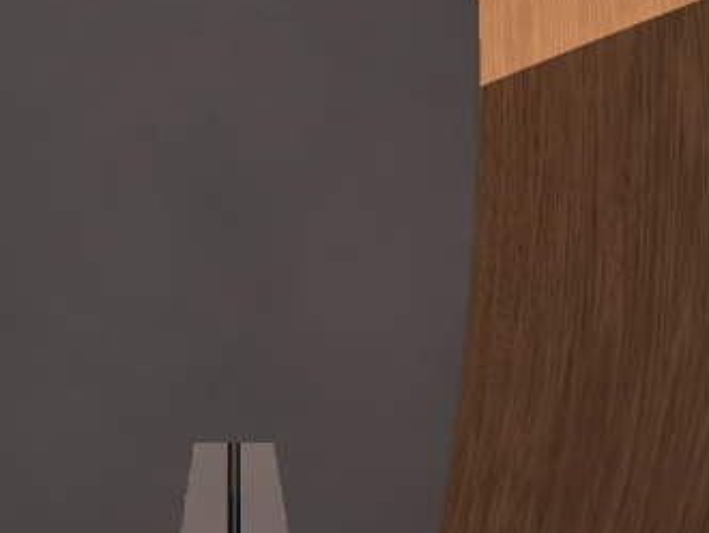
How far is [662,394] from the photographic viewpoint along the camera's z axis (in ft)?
1.512

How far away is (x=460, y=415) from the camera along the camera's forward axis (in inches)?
34.36

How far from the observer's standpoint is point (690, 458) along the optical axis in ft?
1.371

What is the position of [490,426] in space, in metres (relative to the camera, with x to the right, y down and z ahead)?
(0.178, 0.201, 0.774)

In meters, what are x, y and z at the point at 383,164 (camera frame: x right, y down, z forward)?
(0.008, -0.027, 0.165)

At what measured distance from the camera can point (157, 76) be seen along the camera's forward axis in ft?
0.493

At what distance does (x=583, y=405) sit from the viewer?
0.575 meters

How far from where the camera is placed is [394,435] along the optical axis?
0.573 ft

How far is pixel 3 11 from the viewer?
0.139 m

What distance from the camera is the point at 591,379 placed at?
1.853 feet

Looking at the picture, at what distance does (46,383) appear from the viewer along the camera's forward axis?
0.499ft
